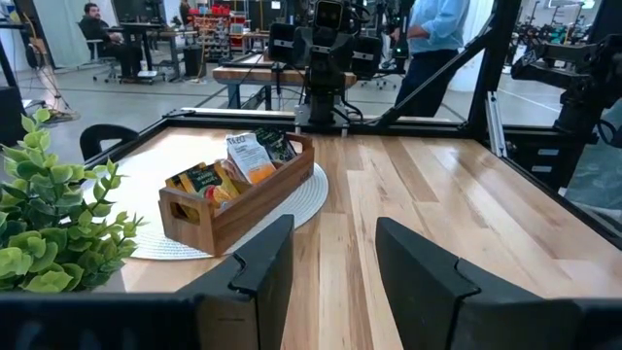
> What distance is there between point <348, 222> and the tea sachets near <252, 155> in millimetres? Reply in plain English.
Measured point to point, point <348, 222> and the tea sachets near <252, 155> are 156 mm apart.
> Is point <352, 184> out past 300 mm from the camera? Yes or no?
yes
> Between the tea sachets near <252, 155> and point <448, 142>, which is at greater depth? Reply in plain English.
Given the tea sachets near <252, 155> and point <448, 142>, the farther one from the lens is point <448, 142>.
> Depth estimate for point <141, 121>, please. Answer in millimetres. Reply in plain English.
The distance between the lens and point <141, 121> is 3159 mm.
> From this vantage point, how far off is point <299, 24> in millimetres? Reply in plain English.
The distance from the camera to point <299, 24> is 598 mm.
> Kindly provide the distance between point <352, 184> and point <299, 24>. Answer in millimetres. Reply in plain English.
Point <352, 184> and point <299, 24> are 327 mm apart.
